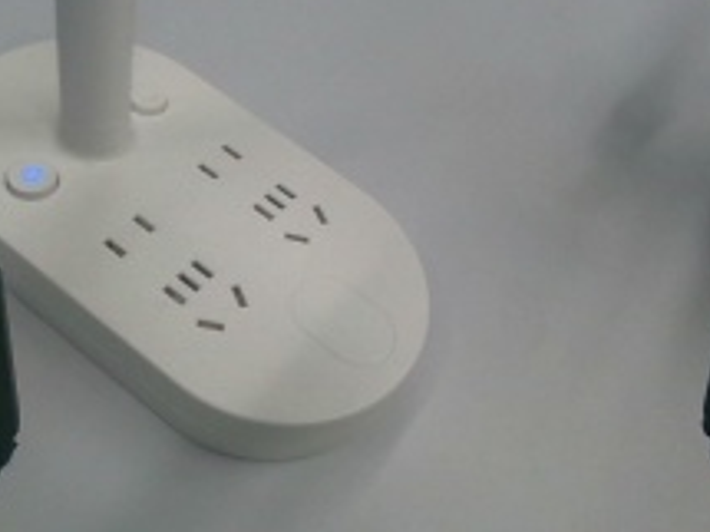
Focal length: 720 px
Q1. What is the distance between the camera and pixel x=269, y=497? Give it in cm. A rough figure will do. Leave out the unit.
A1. 22

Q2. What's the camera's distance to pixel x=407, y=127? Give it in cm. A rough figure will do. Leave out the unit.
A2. 33

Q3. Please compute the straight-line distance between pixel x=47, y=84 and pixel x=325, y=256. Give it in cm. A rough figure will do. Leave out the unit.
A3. 11

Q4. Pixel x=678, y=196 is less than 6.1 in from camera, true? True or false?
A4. false

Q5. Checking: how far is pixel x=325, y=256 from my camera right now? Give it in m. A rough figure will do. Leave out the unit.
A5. 0.23

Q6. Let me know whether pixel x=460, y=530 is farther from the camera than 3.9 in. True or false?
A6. true

